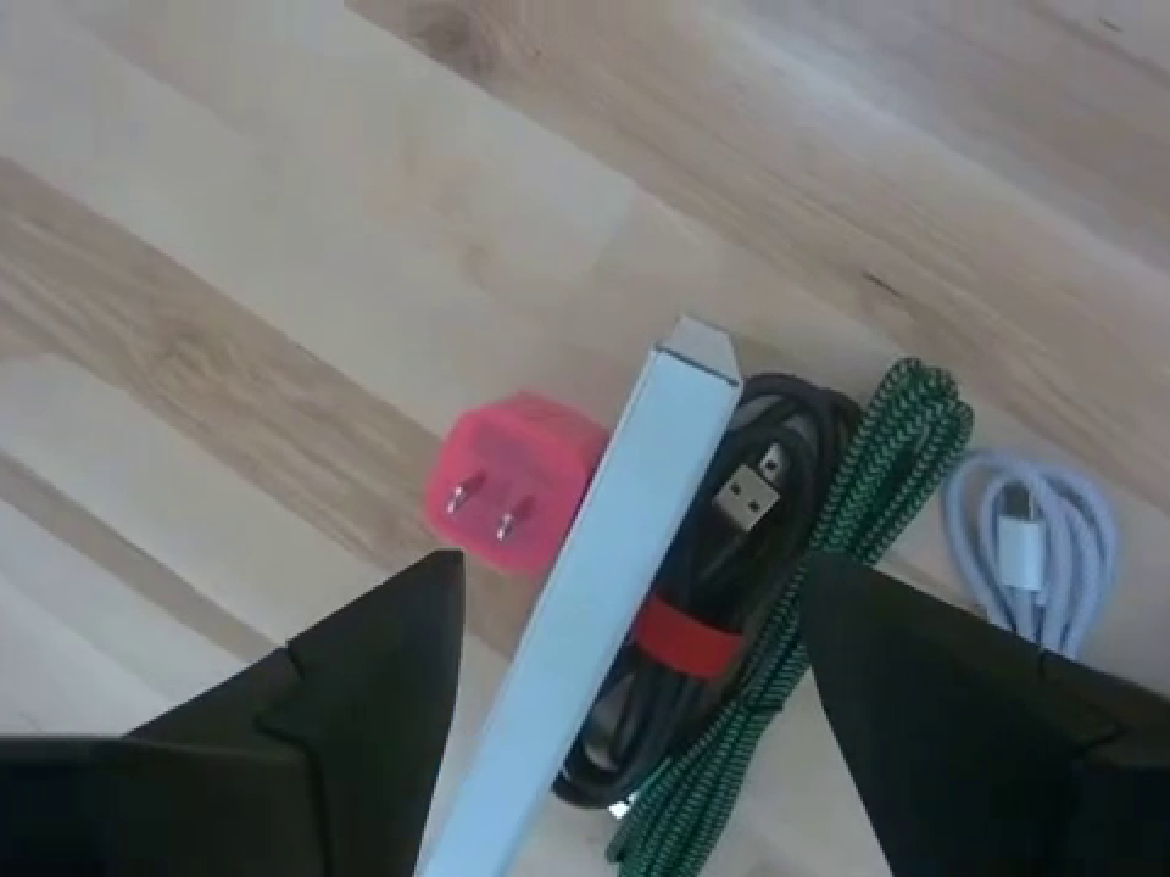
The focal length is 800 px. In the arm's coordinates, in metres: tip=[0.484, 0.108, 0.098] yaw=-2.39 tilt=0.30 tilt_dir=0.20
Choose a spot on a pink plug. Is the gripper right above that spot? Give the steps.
Pink plug: pixel (513, 478)
Where the gripper would land: (657, 537)
Error right in the picture ~ -0.039 m
Error up in the picture ~ -0.004 m
Picture right, in the arm's axes = (cos(yaw), sin(yaw)) = (cos(-2.39), sin(-2.39)) = (-0.731, -0.683)
Picture up, in the arm's axes = (-sin(yaw), cos(yaw)) = (0.683, -0.731)
Move = error right * picture right + error up * picture up = -0.039 * (-0.731, -0.683) + (-0.004) * (0.683, -0.731) = (0.026, 0.030) m
Target = tip + move = (0.484, 0.108) + (0.026, 0.030) = (0.510, 0.138) m
Distance to move = sqrt(0.026**2 + 0.030**2) = 0.040 m
Lined up (within 0.02 m)? 0.040 >= 0.02, so no
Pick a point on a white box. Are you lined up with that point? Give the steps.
White box: pixel (595, 607)
Where the gripper would land: (657, 537)
Error right in the picture ~ -0.009 m
Error up in the picture ~ -0.013 m
Picture right, in the arm's axes = (cos(yaw), sin(yaw)) = (cos(-2.39), sin(-2.39)) = (-0.731, -0.683)
Picture up, in the arm's axes = (-sin(yaw), cos(yaw)) = (0.683, -0.731)
Move = error right * picture right + error up * picture up = -0.009 * (-0.731, -0.683) + (-0.013) * (0.683, -0.731) = (-0.002, 0.016) m
Target = tip + move = (0.484, 0.108) + (-0.002, 0.016) = (0.482, 0.124) m
Distance to move = sqrt((-0.002)**2 + 0.016**2) = 0.016 m
Lined up (within 0.02 m)? 0.016 < 0.02, so yes
